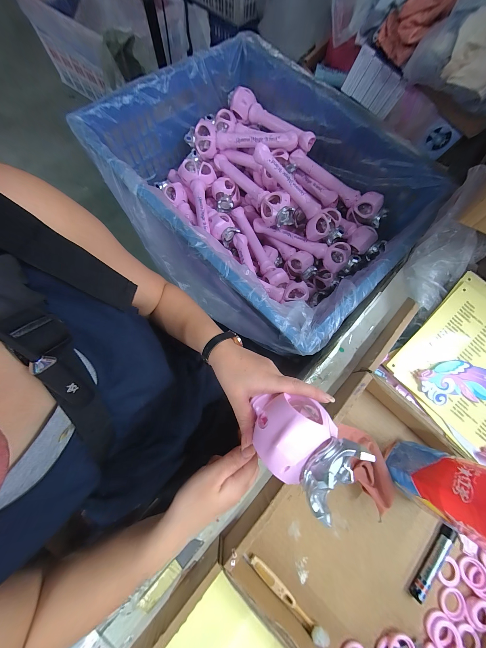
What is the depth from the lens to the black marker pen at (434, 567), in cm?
32.4
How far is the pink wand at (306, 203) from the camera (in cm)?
65.3
